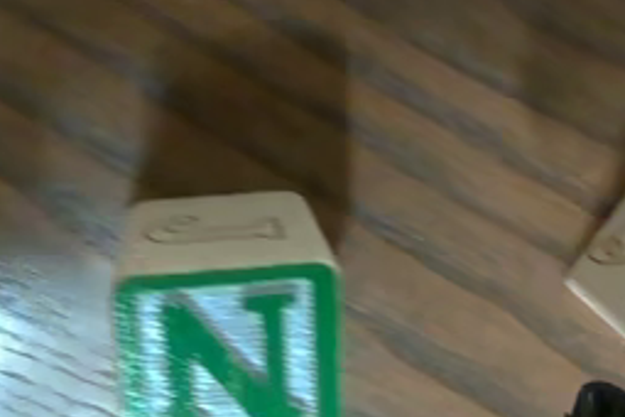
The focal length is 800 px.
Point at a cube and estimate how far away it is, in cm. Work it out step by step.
Pixel: (229, 280)
Opposite edges: (119, 338), (336, 323)
Apparent size = sqrt((336 - 119)^2 + (338 - 323)^2) = 218 px
Real size: about 2.8 cm
Distance from the camera = focal length * real size / apparent size = 800 * 2.8 / 218 = 10.3 cm
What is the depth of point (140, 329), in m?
0.103
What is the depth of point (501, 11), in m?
0.124
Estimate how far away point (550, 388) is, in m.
0.141
